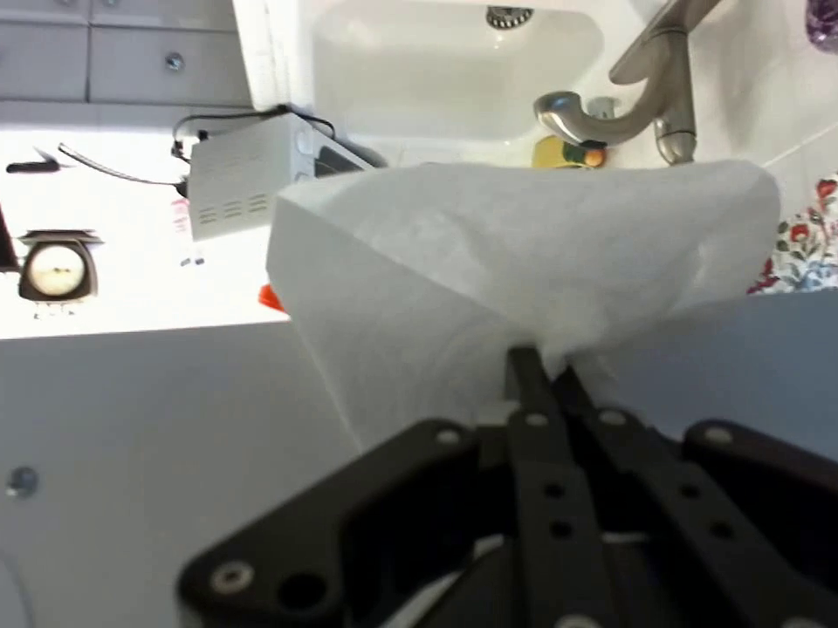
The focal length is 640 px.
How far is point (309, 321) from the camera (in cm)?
17.9
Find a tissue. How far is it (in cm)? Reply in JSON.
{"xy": [510, 262], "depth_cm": 16.8}
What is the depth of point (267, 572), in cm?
8.6
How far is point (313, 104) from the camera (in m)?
1.103
